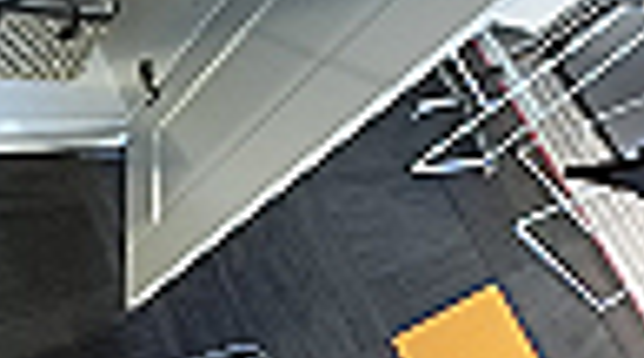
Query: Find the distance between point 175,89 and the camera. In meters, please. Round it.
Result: 1.07 m
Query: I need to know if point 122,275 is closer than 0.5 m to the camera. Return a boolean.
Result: false
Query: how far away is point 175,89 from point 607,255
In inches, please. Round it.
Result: 99 in
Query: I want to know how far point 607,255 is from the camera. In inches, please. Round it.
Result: 115 in
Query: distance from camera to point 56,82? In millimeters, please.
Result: 1110 mm
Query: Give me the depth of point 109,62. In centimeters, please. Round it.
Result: 121 cm
